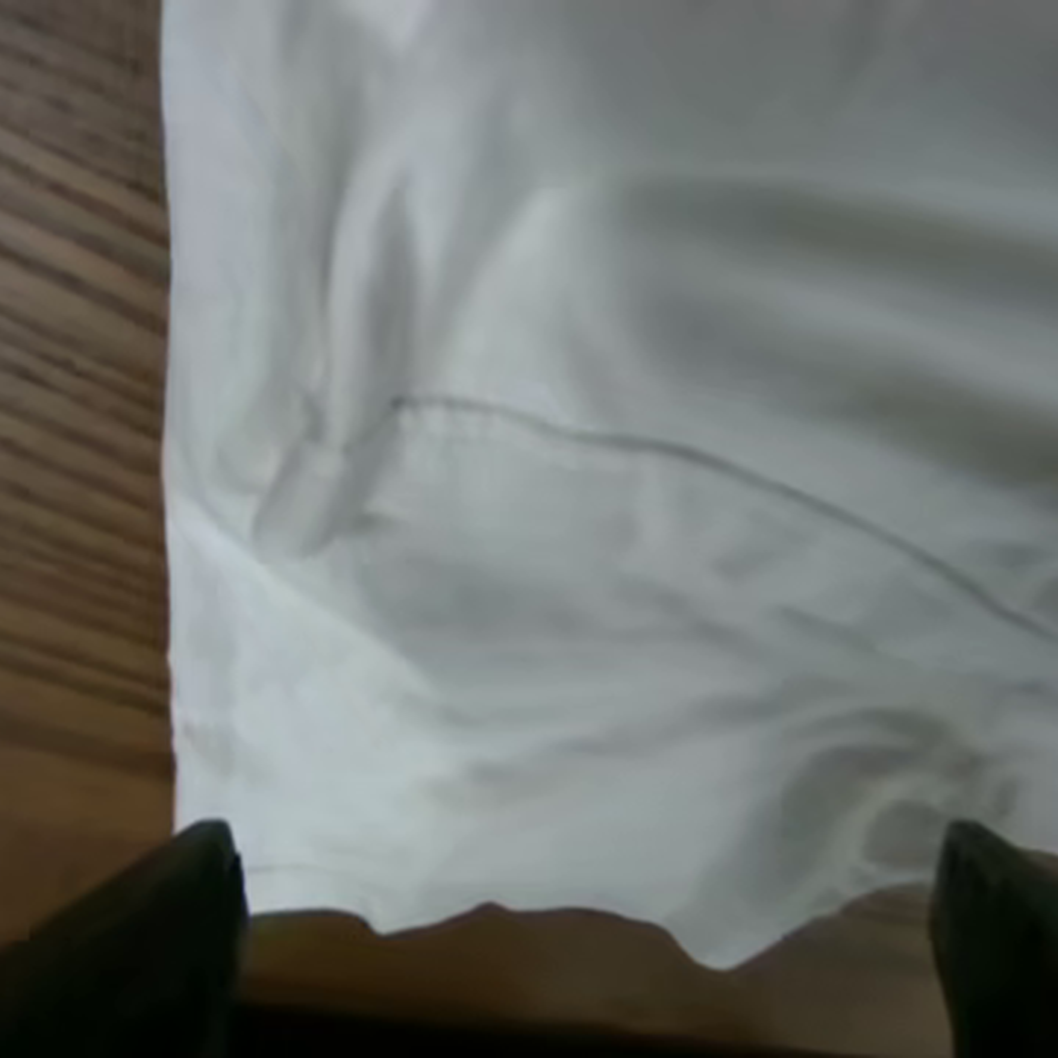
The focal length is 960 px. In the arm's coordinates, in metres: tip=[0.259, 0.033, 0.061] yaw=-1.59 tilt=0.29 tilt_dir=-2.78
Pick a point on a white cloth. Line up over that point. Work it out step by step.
White cloth: pixel (850, 383)
Where the gripper would land: (539, 440)
Offset right in the image ≈ 0.048 m
Offset up in the image ≈ 0.008 m
Image right, in the arm's axes = (cos(yaw), sin(yaw)) = (cos(-1.59), sin(-1.59)) = (-0.019, -1.000)
Image up, in the arm's axes = (-sin(yaw), cos(yaw)) = (1.000, -0.019)
Move = offset right · image right + offset up · image up = 0.048 · (-0.019, -1.000) + 0.008 · (1.000, -0.019) = (0.007, -0.048) m
New position = tip + move = (0.259, 0.033) + (0.007, -0.048) = (0.266, -0.015) m
Distance to move = √(0.007² + (-0.048)²) = 0.049 m
Lined up to begin with (within 0.02 m)? 0.049 ≥ 0.02, so no
